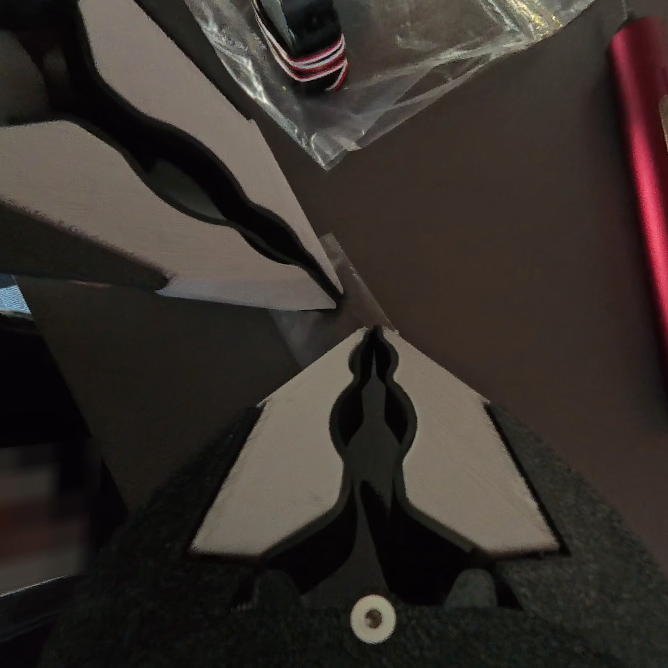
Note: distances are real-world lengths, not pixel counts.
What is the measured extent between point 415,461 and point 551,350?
0.09 metres

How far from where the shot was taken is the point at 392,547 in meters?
0.13

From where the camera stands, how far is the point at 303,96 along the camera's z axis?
0.19m

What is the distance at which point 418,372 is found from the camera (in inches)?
4.15

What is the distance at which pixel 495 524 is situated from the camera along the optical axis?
0.203 ft

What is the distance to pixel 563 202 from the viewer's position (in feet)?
0.51

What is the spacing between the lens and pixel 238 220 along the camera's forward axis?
134mm

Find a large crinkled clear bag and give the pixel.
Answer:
(456, 8)

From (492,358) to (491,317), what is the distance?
0.02 m

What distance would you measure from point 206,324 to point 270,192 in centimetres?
6.5

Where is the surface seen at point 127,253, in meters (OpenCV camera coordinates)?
(-0.050, -0.019, 0.106)

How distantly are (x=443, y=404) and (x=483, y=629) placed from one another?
0.173 feet

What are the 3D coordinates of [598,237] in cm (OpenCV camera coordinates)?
(10.7, -3.8, 14.8)

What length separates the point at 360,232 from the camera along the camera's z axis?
6.61 inches

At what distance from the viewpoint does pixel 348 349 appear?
11.9cm
